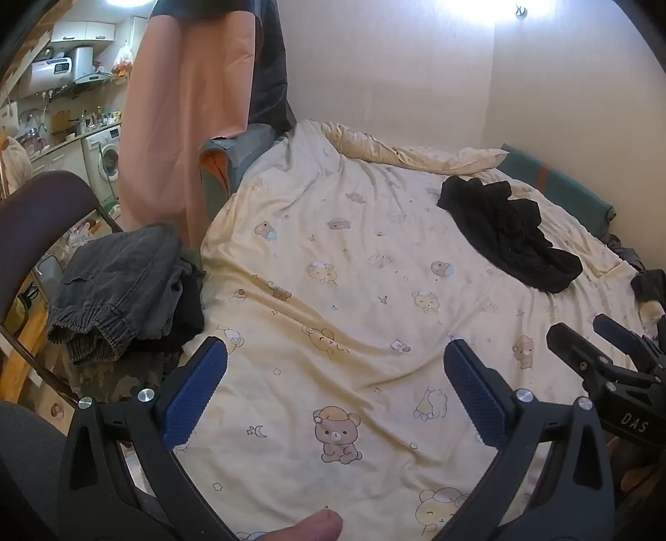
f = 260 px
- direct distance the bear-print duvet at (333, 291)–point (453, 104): 175.7 cm
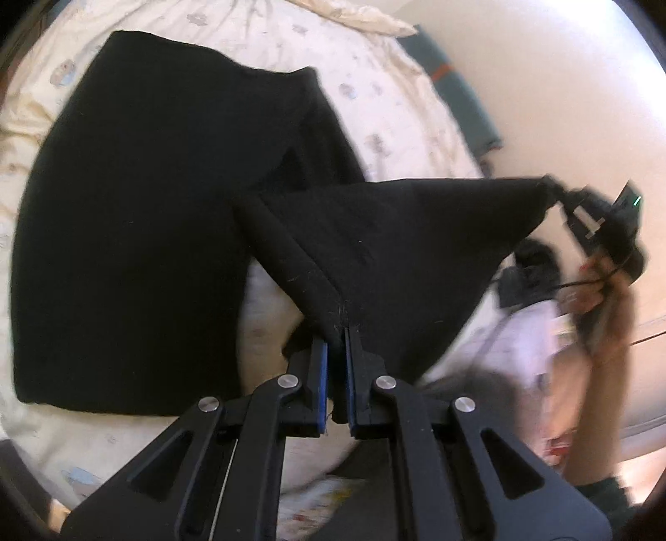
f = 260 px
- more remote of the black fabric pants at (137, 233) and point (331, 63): point (331, 63)
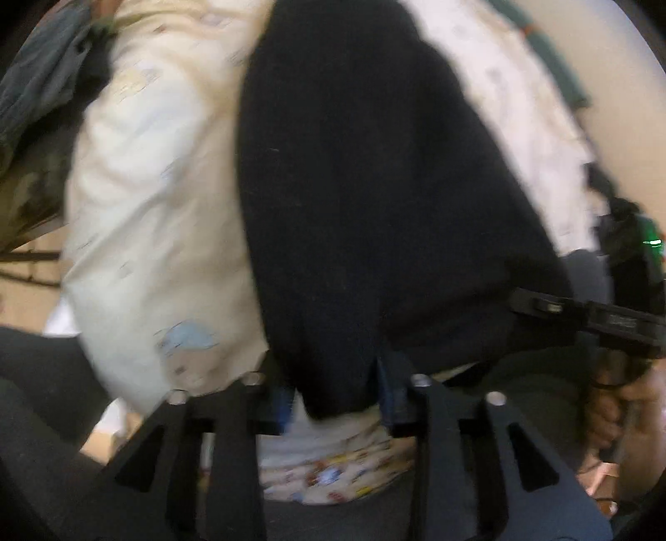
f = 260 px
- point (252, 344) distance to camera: 15.4 cm
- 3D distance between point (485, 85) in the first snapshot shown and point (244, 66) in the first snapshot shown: 177.3 cm
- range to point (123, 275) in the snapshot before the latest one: 17.2 cm
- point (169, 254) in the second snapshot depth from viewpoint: 20.2 cm
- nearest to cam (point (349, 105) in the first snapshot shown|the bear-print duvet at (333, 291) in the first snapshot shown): the bear-print duvet at (333, 291) in the first snapshot shown
